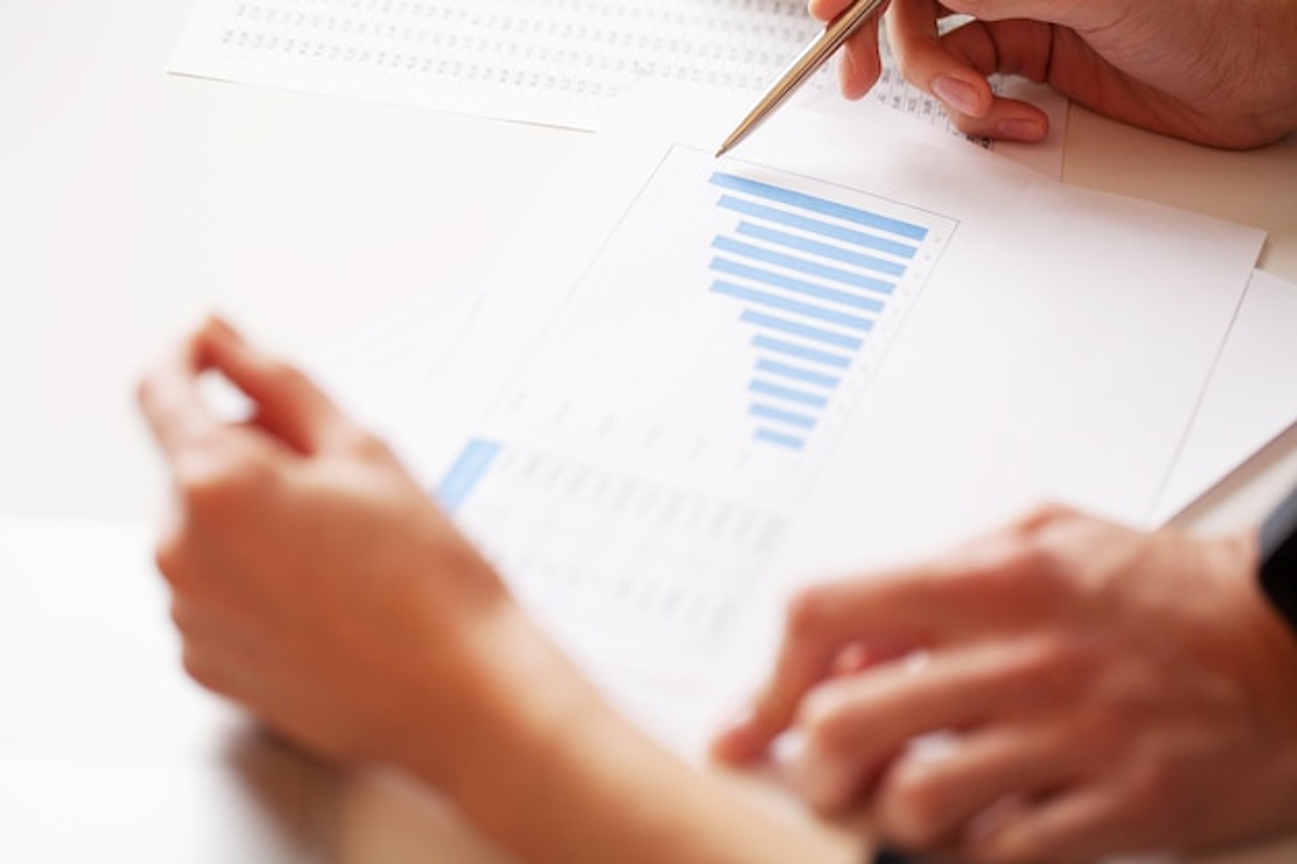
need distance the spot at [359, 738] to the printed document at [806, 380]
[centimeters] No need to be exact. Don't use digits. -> Fifteen centimetres.
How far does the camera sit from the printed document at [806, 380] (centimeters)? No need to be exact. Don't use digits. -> Fifty-five centimetres.
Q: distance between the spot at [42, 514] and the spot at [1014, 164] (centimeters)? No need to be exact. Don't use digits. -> Twenty-nine centimetres.
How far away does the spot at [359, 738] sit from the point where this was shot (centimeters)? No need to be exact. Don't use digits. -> Forty-seven centimetres.
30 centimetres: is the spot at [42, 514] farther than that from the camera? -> Yes.
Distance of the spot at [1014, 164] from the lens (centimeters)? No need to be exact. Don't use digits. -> Sixty-three centimetres.
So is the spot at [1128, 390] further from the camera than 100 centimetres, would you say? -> No.
